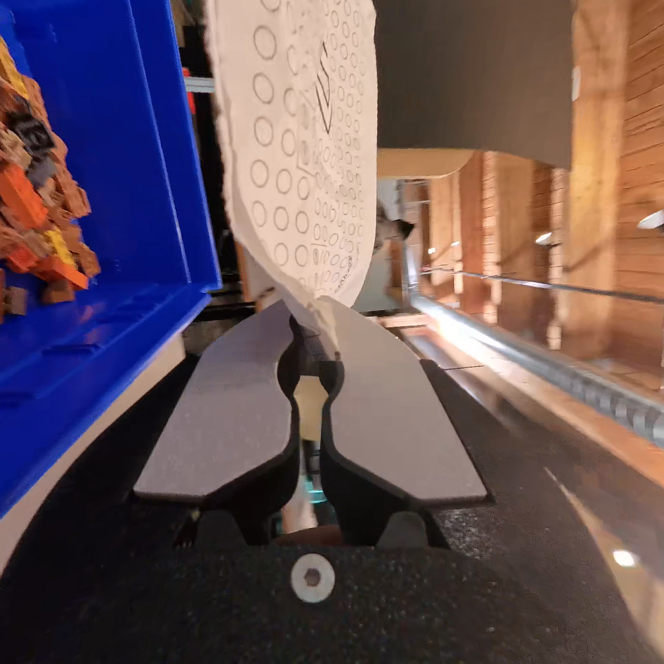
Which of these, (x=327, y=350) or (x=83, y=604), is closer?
(x=83, y=604)

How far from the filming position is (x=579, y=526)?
6.3 centimetres

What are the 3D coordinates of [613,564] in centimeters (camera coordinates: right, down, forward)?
(256.6, 213.4, 356.6)

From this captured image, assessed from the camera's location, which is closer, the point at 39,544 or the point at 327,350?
the point at 39,544

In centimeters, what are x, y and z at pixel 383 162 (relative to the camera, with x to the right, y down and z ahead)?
(5.2, -17.7, 38.1)

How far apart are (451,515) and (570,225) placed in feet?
12.413

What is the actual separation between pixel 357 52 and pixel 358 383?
12.6 centimetres

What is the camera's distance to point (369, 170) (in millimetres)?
156

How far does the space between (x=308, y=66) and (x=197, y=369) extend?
0.080 metres

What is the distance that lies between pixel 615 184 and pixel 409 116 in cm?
361.3

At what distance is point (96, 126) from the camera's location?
252mm

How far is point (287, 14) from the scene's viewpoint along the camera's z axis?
0.077m

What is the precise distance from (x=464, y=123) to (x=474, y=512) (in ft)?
1.465

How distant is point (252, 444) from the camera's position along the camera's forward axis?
72mm

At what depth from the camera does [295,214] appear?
0.286 ft

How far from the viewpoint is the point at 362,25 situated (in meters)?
0.140

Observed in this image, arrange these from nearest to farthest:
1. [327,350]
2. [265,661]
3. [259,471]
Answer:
[265,661] < [259,471] < [327,350]

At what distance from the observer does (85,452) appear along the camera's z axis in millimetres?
68

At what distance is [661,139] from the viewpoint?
105.26 inches

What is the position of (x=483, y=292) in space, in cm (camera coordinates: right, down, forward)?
(201.8, -53.5, 506.7)

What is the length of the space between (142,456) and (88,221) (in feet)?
0.919

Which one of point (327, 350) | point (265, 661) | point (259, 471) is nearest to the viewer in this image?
point (265, 661)
